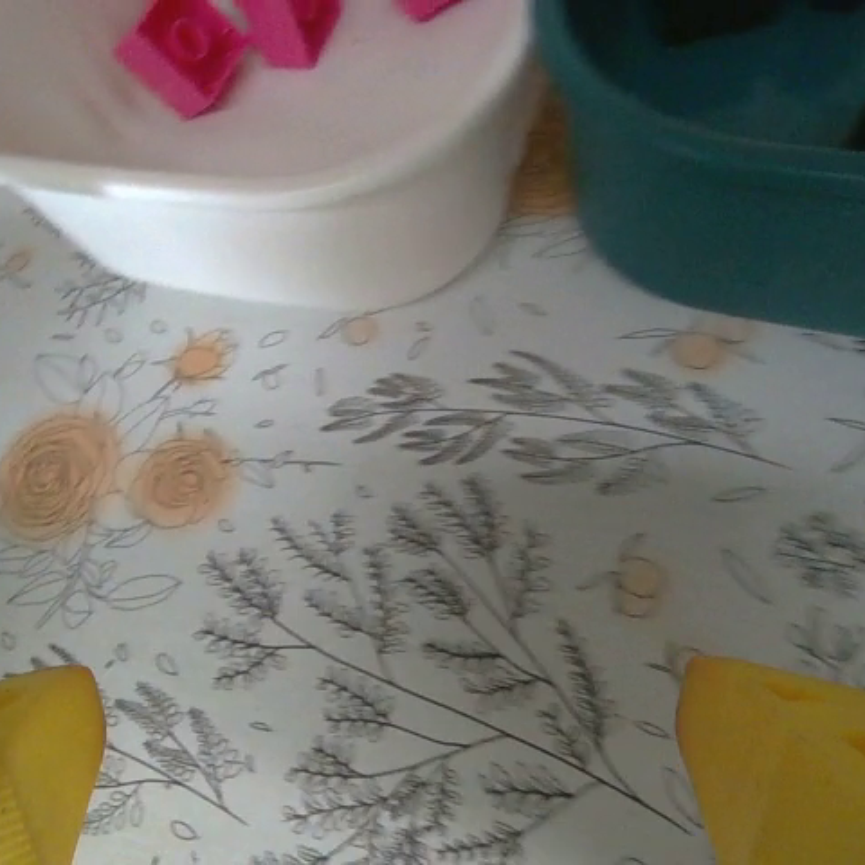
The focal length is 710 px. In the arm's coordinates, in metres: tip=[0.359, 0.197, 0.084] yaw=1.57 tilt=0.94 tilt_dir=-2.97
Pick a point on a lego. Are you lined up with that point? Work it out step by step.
Lego: pixel (291, 31)
Spot straight below the gripper: (462, 737)
Offset right in the image ≈ -0.038 m
Offset up in the image ≈ 0.217 m
Image right, in the arm's axes = (cos(yaw), sin(yaw)) = (cos(1.57), sin(1.57)) = (0.001, 1.000)
Image up, in the arm's axes = (-sin(yaw), cos(yaw)) = (-1.000, 0.001)
Move = offset right × image right + offset up × image up = -0.038 × (0.001, 1.000) + 0.217 × (-1.000, 0.001) = (-0.217, -0.038) m
Goal = tip + move = (0.359, 0.197) + (-0.217, -0.038) = (0.142, 0.159) m
Length of the move = √((-0.217)² + (-0.038)²) = 0.220 m
Lined up (within 0.02 m)? 0.220 ≥ 0.02, so no
